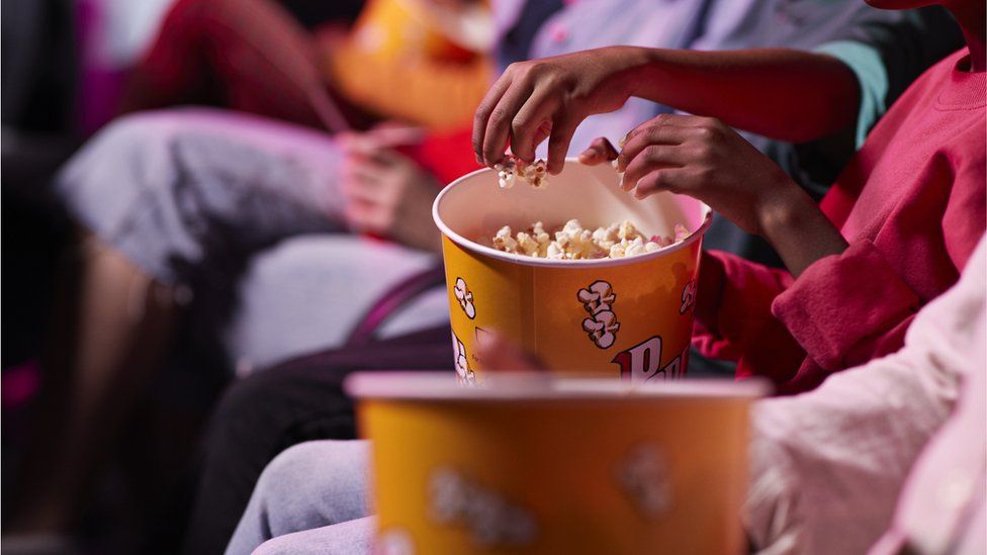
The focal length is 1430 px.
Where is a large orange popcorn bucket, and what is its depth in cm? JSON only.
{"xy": [555, 464], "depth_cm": 70.8}
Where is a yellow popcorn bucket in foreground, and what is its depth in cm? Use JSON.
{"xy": [571, 290], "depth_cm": 88.4}
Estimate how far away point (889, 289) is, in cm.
88.5
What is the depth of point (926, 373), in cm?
78.7
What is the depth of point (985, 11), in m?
0.942
